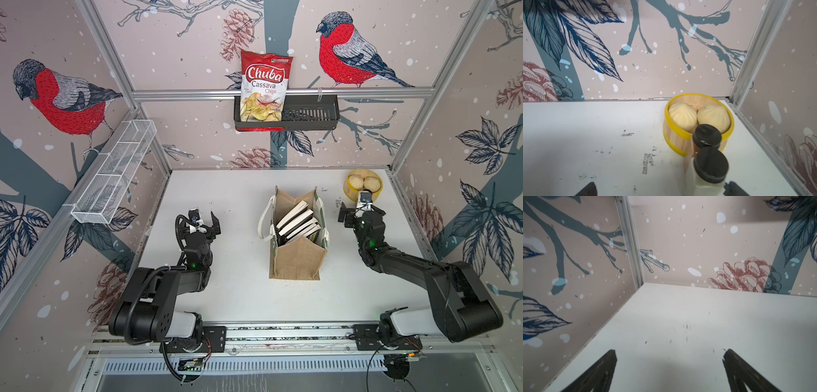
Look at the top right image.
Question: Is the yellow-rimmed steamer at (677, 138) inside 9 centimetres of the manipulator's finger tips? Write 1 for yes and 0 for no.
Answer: 0

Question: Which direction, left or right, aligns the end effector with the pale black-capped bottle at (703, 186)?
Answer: Right, no doubt.

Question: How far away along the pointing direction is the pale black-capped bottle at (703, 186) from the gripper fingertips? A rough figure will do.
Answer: I'd say 5 centimetres.

